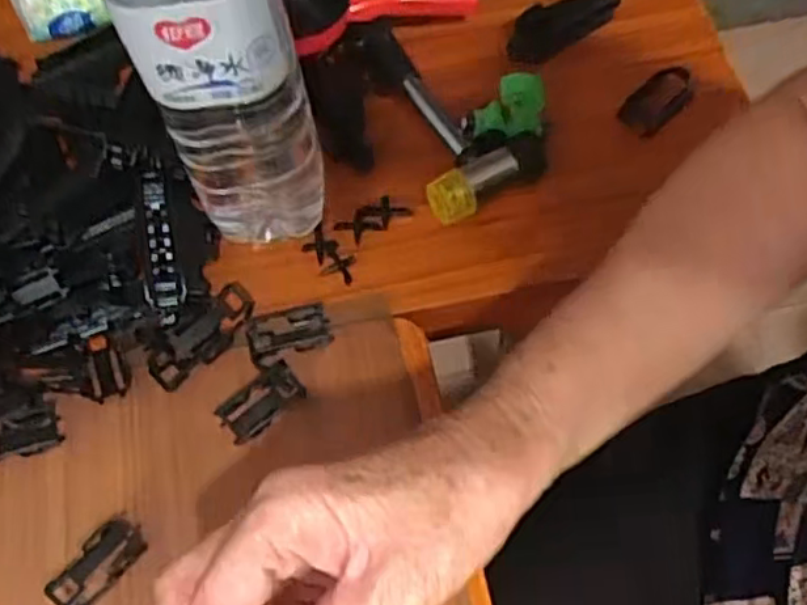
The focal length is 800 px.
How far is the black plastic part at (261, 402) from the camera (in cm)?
37.7
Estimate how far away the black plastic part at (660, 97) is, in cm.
44.1
